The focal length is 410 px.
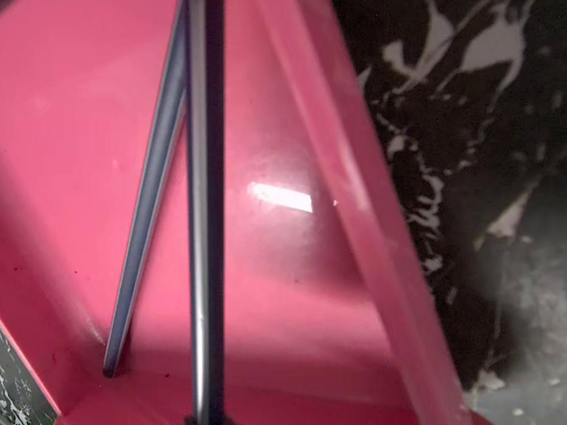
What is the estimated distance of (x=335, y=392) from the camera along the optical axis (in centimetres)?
13.1

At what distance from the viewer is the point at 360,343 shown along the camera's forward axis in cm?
12.0

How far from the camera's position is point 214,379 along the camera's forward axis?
0.08 metres

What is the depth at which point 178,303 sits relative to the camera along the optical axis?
14.7 cm

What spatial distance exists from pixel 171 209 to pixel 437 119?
8.0cm

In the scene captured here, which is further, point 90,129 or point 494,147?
point 90,129

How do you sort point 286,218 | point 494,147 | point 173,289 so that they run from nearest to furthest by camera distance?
point 494,147, point 286,218, point 173,289

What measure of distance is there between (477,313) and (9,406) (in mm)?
413

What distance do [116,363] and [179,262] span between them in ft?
0.25

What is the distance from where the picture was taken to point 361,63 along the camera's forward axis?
9.4 centimetres

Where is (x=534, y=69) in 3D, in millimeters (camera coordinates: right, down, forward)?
(44, -24, 82)

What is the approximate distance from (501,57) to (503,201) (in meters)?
0.03

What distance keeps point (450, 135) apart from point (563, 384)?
59 millimetres

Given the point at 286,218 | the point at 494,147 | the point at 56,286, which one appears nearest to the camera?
the point at 494,147

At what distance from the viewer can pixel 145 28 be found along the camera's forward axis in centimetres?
10.1

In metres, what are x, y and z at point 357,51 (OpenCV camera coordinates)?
(0.015, -0.033, 0.093)

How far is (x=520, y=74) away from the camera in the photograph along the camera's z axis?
84 millimetres

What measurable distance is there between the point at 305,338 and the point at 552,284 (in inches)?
2.47

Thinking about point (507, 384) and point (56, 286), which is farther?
point (56, 286)

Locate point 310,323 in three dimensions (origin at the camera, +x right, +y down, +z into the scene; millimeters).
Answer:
(7, 31, 125)

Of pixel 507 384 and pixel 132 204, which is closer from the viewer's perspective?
pixel 507 384

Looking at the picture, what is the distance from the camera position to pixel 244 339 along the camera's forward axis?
14.0 centimetres

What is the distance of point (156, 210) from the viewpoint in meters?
0.13
